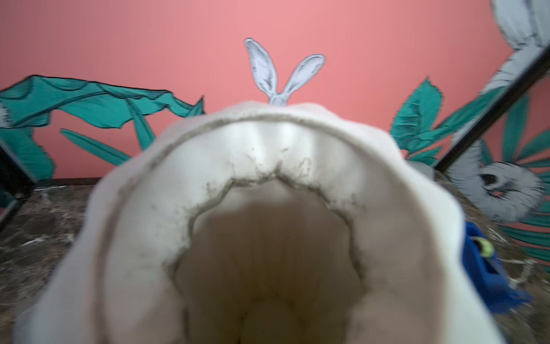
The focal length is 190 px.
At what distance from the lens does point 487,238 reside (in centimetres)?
50.4

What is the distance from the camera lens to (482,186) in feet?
2.039

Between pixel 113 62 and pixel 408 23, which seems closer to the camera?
pixel 113 62

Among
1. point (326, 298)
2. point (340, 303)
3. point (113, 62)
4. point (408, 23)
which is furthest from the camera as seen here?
point (408, 23)

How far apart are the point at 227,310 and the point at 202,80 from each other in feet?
1.276

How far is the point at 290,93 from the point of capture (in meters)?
0.429

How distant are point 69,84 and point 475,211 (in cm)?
101.4

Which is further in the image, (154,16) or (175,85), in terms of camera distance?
(175,85)

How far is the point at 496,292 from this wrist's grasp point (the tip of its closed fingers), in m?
0.506

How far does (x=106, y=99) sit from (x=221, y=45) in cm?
23.2

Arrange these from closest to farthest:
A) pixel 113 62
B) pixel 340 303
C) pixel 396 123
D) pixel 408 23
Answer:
1. pixel 340 303
2. pixel 113 62
3. pixel 408 23
4. pixel 396 123

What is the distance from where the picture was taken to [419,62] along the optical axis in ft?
1.455

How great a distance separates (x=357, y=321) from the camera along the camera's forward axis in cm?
7.3

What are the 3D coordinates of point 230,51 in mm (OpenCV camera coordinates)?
(-75, -203, 362)

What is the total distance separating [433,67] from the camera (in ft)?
1.506

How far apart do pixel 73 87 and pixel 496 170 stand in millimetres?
1076

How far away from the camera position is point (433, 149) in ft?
2.181

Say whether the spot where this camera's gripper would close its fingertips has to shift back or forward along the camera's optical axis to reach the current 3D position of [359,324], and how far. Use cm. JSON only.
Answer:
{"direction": "back", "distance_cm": 2.3}

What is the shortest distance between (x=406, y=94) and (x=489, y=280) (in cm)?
40.1

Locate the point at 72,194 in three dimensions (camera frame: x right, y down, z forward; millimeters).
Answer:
(-398, 53, 389)

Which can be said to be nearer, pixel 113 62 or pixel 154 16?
pixel 154 16

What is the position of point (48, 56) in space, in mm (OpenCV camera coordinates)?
(-349, -162, 302)

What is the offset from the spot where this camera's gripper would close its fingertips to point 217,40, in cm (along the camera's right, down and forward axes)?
(-9.5, -26.2, 25.2)

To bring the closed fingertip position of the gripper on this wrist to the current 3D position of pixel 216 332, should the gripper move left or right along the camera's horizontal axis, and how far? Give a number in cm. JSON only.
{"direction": "left", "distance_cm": 1.8}

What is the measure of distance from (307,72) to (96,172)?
515 mm

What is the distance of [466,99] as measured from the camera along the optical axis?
0.543 m

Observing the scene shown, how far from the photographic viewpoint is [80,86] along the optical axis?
33.4 cm
